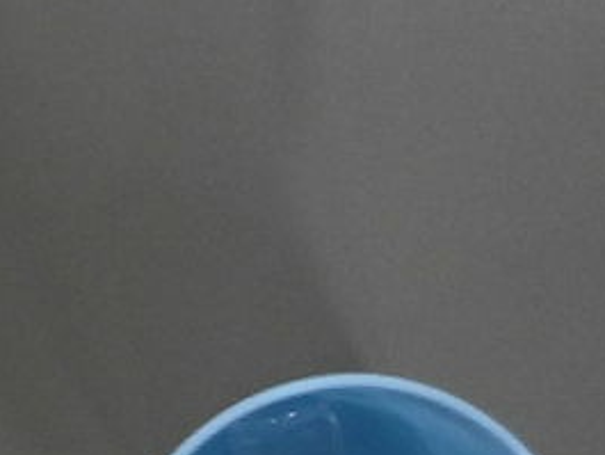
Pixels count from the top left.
> How far off is pixel (384, 99) from whoever took this picture, in cm? Return JSON.
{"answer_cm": 25.0}
> Quick one: depth of pixel (90, 193), in cm? Return JSON.
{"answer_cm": 24.1}
> Quick one: depth of pixel (594, 314), in cm? Return JSON.
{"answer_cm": 25.1}
> How far is pixel (286, 252) from where the picture was taken, in cm? Return JSON.
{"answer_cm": 24.5}
> What depth does the camera see pixel (307, 243) at, in cm? Return JSON.
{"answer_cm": 24.6}
> What's the depth of pixel (428, 10) in this frame, in cm? Return JSON.
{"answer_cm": 25.2}
